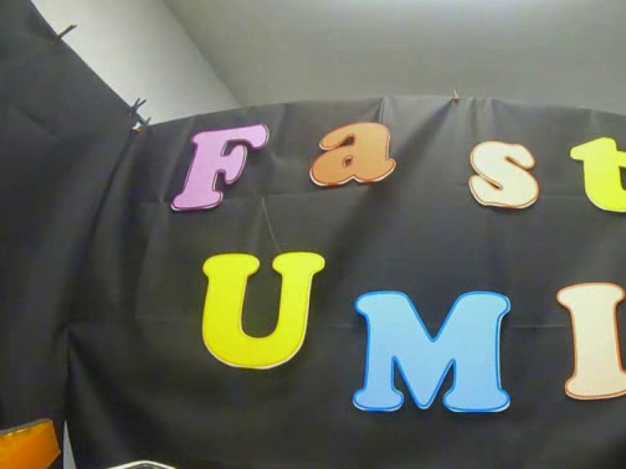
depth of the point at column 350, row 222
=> 1020 millimetres or so.
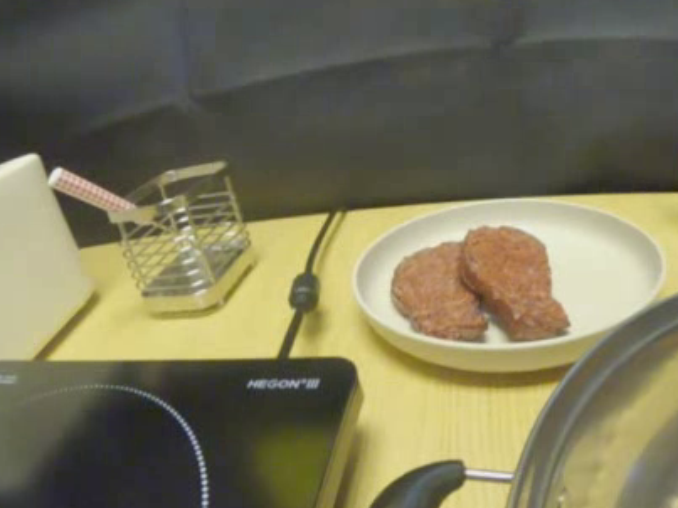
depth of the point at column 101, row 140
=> 598 millimetres or so.
